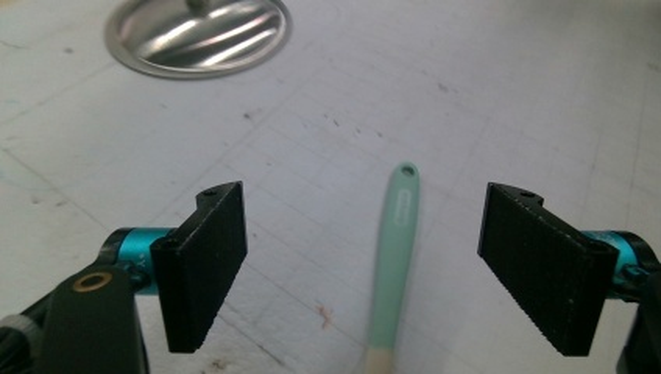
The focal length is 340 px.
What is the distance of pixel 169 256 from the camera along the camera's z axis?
0.218 feet

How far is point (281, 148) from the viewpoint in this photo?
21.2 centimetres

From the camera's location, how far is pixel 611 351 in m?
0.155

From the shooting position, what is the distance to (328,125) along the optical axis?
0.741 feet

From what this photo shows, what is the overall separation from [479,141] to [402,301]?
126 millimetres

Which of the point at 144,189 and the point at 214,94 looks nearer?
the point at 144,189

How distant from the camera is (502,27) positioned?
0.313 metres

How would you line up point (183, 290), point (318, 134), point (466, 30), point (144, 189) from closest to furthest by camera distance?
point (183, 290) → point (144, 189) → point (318, 134) → point (466, 30)

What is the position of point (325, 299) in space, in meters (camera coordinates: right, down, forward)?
(-0.003, 0.053, 0.160)

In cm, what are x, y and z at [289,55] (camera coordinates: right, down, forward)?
(-3.3, -10.5, 26.8)

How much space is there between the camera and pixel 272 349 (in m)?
0.146

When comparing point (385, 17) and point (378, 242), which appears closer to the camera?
point (378, 242)

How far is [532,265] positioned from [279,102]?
19.3 cm

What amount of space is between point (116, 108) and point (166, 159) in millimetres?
61

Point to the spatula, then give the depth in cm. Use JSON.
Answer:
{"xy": [395, 257], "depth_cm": 17.4}

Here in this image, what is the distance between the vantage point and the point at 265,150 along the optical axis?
210mm

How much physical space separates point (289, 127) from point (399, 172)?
0.254ft

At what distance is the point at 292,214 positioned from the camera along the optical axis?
0.610ft
